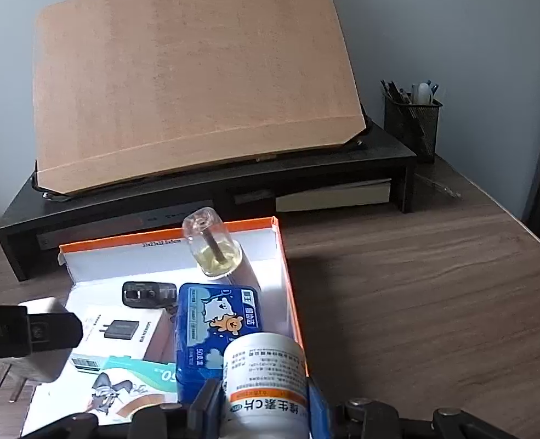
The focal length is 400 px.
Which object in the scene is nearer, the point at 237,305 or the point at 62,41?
the point at 237,305

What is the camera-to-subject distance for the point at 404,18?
22.25 inches

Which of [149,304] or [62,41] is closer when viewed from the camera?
[149,304]

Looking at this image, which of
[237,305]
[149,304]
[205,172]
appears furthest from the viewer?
[205,172]

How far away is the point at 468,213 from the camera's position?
46.9 centimetres

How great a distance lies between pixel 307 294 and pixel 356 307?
0.151 feet

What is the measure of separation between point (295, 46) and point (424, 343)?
1.172 ft

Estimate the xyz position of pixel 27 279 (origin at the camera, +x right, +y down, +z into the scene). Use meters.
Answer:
(-0.287, 0.060, 0.420)

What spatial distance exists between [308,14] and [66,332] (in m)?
0.46

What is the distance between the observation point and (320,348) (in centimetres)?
31.0

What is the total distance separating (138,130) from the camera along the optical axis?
0.44m

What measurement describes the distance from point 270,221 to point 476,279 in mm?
211

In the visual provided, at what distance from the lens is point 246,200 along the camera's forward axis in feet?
1.68

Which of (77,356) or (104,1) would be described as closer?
(77,356)

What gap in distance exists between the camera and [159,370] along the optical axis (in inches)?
10.19

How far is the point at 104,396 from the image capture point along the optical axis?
241 mm

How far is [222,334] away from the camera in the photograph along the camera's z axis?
0.25 metres

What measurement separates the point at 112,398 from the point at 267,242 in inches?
8.24

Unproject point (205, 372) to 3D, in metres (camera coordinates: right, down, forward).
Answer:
(-0.037, 0.088, 0.224)

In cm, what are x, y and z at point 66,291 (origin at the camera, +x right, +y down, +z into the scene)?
(-21.8, 7.1, 39.6)

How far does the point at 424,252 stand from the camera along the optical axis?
406 millimetres

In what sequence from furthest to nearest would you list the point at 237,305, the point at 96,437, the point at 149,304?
the point at 149,304
the point at 237,305
the point at 96,437

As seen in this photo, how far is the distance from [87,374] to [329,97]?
1.261 feet
